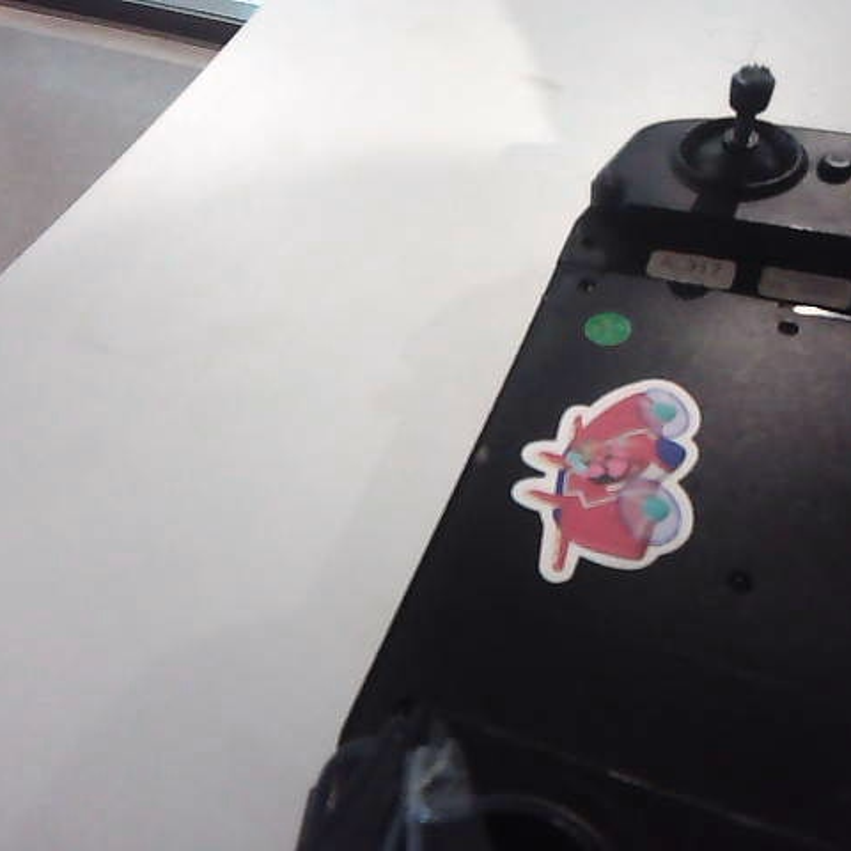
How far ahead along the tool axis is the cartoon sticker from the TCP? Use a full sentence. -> Projected onto the approach axis, the distance from the fingertips to the cartoon sticker comes to 59 millimetres.
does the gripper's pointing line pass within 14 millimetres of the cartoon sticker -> No
